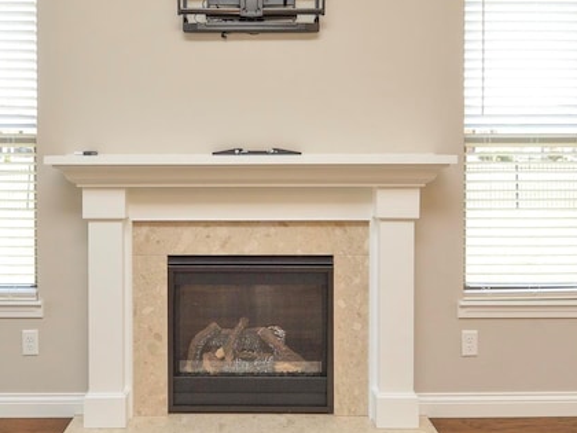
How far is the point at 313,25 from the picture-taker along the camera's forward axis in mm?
2510

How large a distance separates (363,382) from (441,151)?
3.78ft

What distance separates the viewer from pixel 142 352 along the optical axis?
2.47m

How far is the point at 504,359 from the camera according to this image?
2.69 meters

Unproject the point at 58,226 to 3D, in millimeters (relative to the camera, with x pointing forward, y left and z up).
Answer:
(2471, 1100, -46)

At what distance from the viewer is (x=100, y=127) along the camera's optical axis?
8.11ft

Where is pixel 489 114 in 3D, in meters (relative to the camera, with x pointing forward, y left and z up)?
(2.68, -0.96, 0.49)

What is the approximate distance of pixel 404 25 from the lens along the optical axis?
258 centimetres

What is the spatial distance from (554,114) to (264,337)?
1.77 metres

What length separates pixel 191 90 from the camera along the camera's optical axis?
2.50 m

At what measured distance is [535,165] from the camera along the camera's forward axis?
107 inches

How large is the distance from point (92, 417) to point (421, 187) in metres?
1.82

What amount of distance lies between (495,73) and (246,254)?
148cm

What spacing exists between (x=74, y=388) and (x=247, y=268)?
1022mm

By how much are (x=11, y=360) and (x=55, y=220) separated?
715 millimetres

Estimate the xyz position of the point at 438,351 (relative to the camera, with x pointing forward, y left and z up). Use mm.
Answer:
(2661, -718, -649)

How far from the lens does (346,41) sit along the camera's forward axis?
8.39ft

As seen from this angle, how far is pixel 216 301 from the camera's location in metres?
2.55
